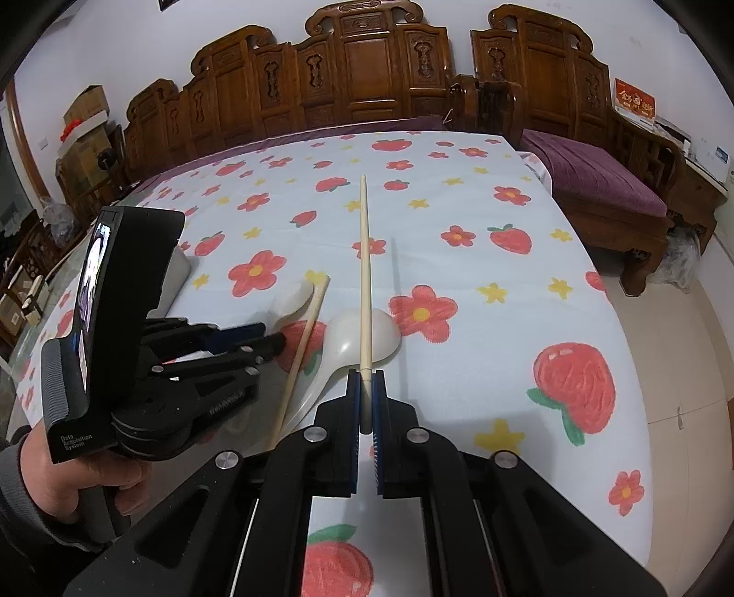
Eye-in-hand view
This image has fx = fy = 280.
Distance of pixel x=380, y=105 from the lens? No need to be exact. Reply in plain English.
=> I'd say 986 millimeters.
Please report the distance between the lens and the cloth-covered table seen at x=505, y=285. No need to be exact. Reply in plain English.
=> The cloth-covered table seen at x=505, y=285 sits about 231 millimeters away.
Need the closer of pixel x=512, y=387 and pixel x=135, y=286 to the camera. Reply in plain English.
=> Pixel x=135, y=286 is closer.
distance from camera to pixel x=270, y=162? No need to be exact. Reply in plain English.
=> Its depth is about 527 millimeters.
